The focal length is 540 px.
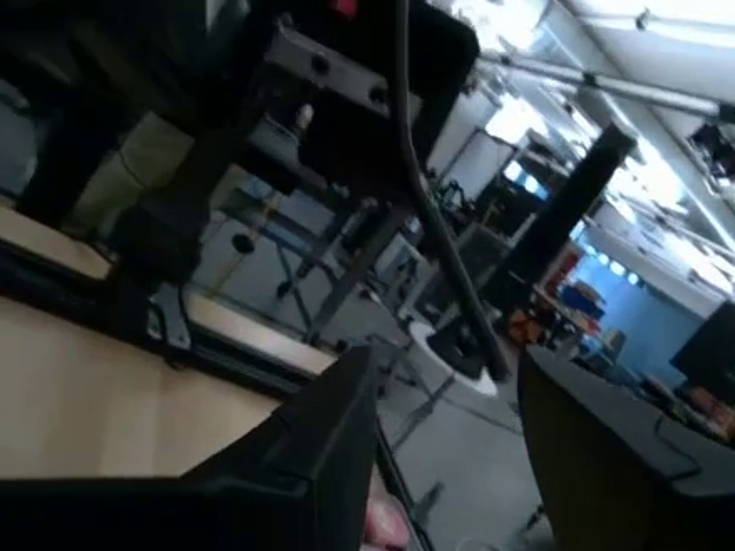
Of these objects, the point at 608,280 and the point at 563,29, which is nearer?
the point at 563,29

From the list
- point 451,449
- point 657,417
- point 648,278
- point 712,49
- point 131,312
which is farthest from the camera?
point 648,278

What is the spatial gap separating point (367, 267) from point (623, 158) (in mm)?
1402

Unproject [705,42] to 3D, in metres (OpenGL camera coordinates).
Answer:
(2.350, 1.617, -3.619)

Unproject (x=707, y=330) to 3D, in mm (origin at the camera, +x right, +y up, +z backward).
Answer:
(1655, -270, -2543)

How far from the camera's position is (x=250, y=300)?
290.9 cm

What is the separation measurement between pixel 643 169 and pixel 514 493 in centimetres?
355.1

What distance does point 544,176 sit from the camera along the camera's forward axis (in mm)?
4922

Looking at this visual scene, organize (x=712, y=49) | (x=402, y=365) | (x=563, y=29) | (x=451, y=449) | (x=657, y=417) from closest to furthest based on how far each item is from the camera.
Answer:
1. (x=657, y=417)
2. (x=451, y=449)
3. (x=402, y=365)
4. (x=712, y=49)
5. (x=563, y=29)

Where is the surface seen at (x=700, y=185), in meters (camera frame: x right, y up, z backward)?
(3.053, 0.828, -4.789)

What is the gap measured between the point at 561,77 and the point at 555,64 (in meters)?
0.148

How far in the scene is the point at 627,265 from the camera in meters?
5.188

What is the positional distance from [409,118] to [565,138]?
5268 mm

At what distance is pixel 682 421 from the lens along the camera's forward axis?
2443 millimetres

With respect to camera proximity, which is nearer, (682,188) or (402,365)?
(402,365)

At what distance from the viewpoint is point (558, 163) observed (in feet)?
16.090

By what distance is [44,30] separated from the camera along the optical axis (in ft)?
0.514

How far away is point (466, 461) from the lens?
9.383ft

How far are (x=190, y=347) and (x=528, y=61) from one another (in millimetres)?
4978

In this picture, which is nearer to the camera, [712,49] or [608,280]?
[712,49]

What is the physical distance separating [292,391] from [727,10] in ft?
12.812

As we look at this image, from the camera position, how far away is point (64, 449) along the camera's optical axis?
433 millimetres

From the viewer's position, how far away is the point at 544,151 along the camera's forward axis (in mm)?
5007
